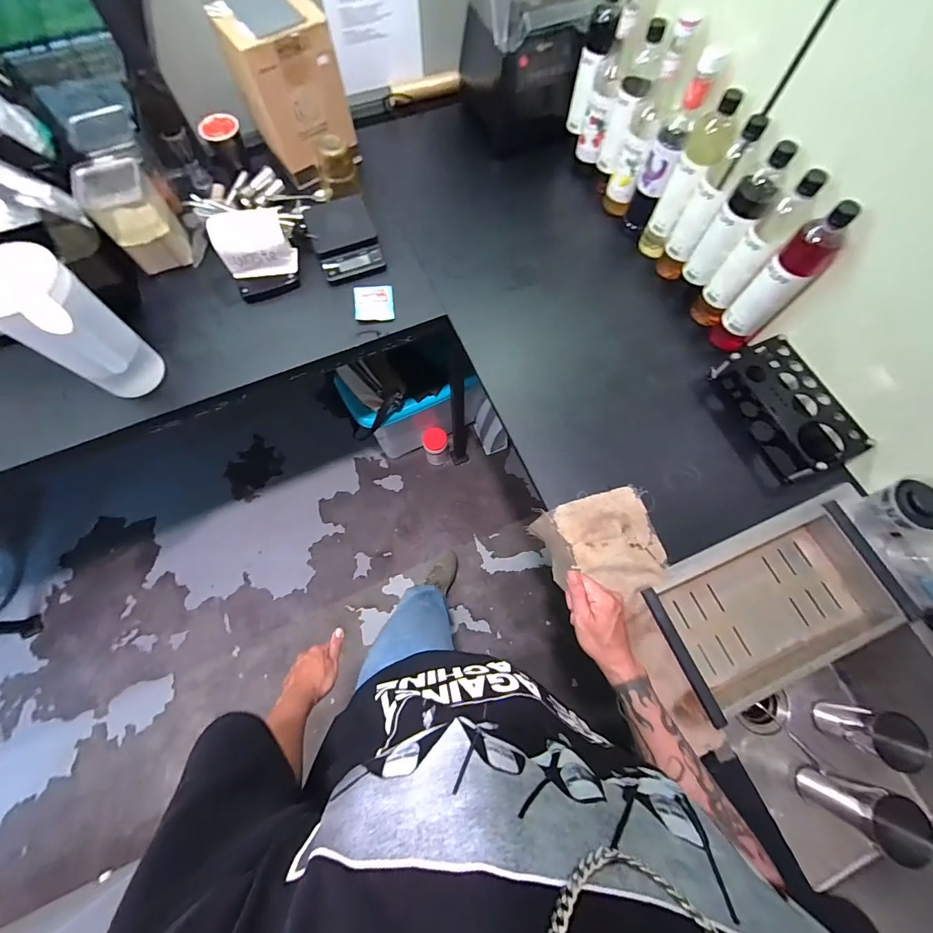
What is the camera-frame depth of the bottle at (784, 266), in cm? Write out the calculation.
Edges: (715, 347), (859, 203)
Real size across the view ~ 34.2 cm
Size in pixels = sqrt((859 - 715)**2 + (347 - 203)**2) = 204 px
Focal length ~ 400 px
Distance from the camera = focal length * real size / size in pixels = 400 * 34.2 / 204 = 67.1 cm
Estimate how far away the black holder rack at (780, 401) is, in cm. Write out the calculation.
Edges: (744, 347), (830, 469)
Real size across the view ~ 27.3 cm
Size in pixels = sqrt((830 - 744)**2 + (469 - 347)**2) = 149 px
Distance from the camera = focal length * real size / size in pixels = 400 * 27.3 / 149 = 73.3 cm
